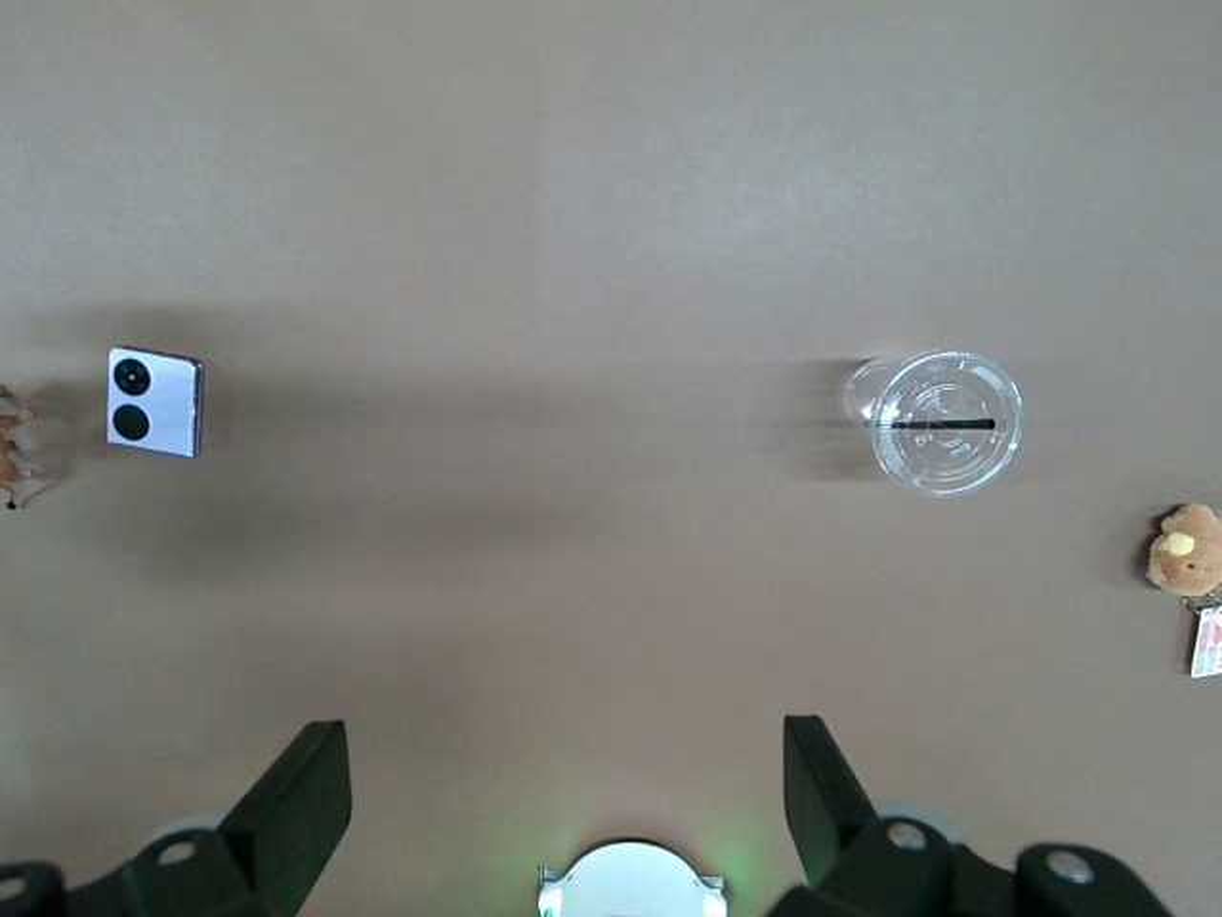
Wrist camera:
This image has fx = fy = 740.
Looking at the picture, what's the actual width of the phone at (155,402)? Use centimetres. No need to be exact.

8 centimetres.

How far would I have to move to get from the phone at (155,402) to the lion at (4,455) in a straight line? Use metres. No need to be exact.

0.15 metres.

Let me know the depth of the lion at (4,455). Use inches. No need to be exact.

25 inches.

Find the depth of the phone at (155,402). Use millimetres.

624 millimetres.

